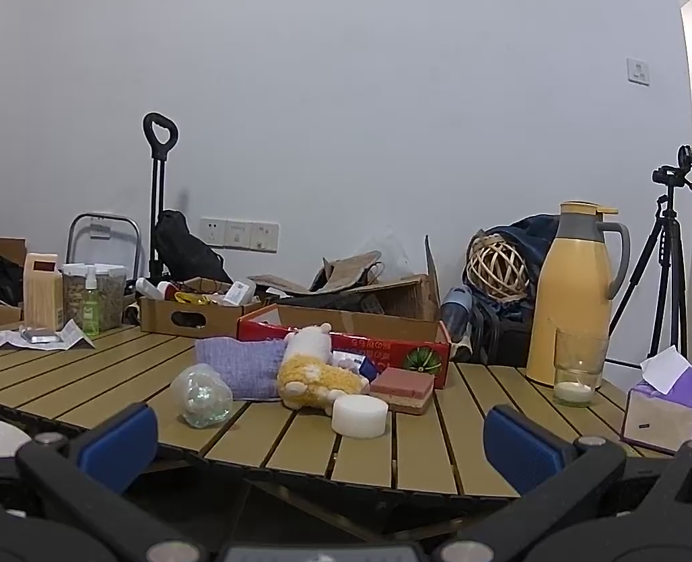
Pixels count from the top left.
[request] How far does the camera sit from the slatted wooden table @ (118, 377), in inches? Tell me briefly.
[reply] About 24.7 in from the camera.
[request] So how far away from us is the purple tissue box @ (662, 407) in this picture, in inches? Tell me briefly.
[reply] Around 19.1 in.
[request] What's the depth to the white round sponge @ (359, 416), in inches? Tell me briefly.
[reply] 20.5 in from the camera.
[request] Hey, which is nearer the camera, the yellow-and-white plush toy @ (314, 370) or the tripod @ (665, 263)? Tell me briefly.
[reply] It looks like the yellow-and-white plush toy is nearer.
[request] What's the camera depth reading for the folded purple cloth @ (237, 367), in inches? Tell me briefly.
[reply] About 23.5 in.
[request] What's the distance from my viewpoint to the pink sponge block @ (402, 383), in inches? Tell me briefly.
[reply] That's 25.1 in.
